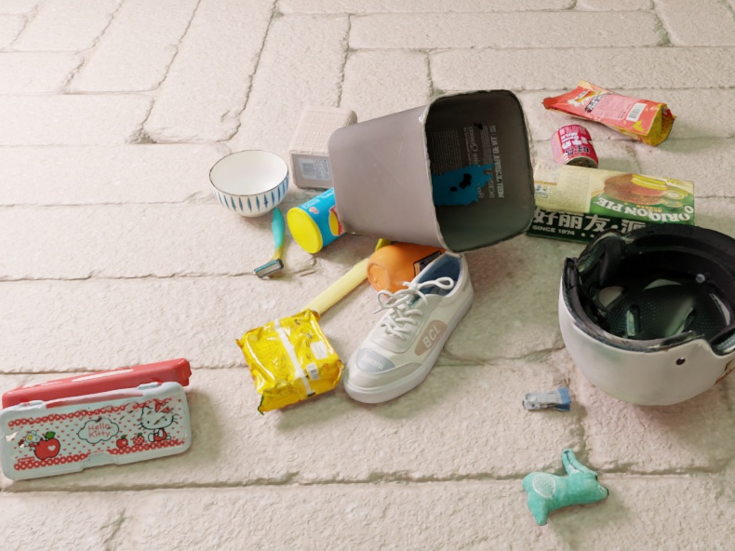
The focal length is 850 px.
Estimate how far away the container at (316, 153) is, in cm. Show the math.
Edges: (333, 107), (302, 188)
Physical size parallel to the image plane ≈ 13.7 cm
Size in the image = sqrt((333 - 302)^2 + (188 - 107)^2) = 87 px
Depth = focal length * physical size / size in the image = 850 * 13.7 / 87 = 133.9 cm
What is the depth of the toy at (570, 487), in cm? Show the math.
Edges: (528, 508), (595, 471)
Physical size parallel to the image plane ≈ 8.2 cm
Size in the image = sqrt((595 - 528)^2 + (508 - 471)^2) = 77 px
Depth = focal length * physical size / size in the image = 850 * 8.2 / 77 = 90.5 cm
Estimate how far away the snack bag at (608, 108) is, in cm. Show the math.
Edges: (544, 98), (665, 138)
Physical size parallel to the image plane ≈ 22.2 cm
Size in the image = sqrt((665 - 544)^2 + (138 - 98)^2) = 127 px
Depth = focal length * physical size / size in the image = 850 * 22.2 / 127 = 148.6 cm
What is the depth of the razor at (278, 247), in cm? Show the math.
Edges: (280, 210), (258, 278)
Physical size parallel to the image plane ≈ 10.2 cm
Size in the image = sqrt((280 - 258)^2 + (278 - 210)^2) = 71 px
Depth = focal length * physical size / size in the image = 850 * 10.2 / 71 = 122.1 cm
